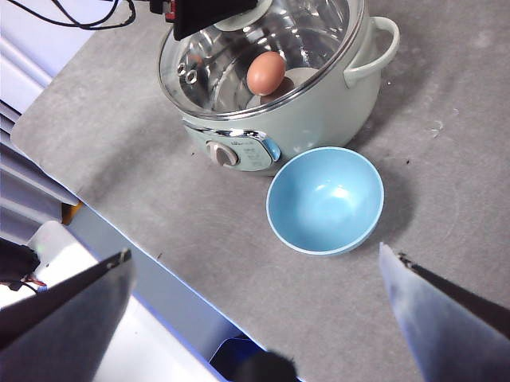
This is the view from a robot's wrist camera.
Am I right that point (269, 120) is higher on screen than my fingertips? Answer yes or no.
Yes

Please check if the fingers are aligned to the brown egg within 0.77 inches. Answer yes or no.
No

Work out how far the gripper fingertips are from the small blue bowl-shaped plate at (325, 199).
Roughly 11.4 inches

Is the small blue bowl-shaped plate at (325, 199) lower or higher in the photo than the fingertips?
Higher

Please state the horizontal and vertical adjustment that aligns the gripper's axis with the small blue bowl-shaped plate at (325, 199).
Right: 2.9 inches, down: 3.4 inches

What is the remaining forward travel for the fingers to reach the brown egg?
Roughly 13.2 inches

